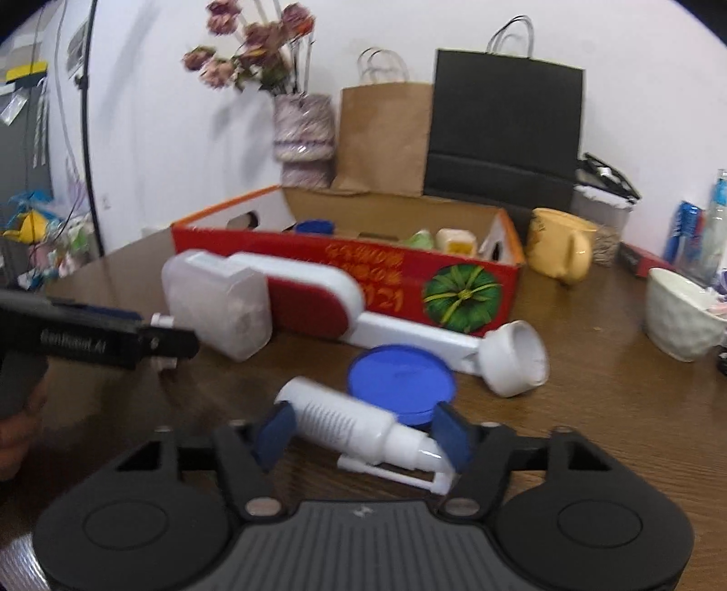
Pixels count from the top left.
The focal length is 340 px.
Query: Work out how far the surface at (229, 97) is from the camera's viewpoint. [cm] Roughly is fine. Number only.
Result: 72
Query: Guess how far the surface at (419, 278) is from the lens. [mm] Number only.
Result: 246
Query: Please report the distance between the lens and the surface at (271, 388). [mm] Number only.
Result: 211
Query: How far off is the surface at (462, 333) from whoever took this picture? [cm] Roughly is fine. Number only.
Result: 26
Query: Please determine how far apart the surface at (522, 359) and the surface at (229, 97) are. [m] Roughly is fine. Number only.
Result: 0.96
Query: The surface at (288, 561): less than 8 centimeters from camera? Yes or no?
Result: yes
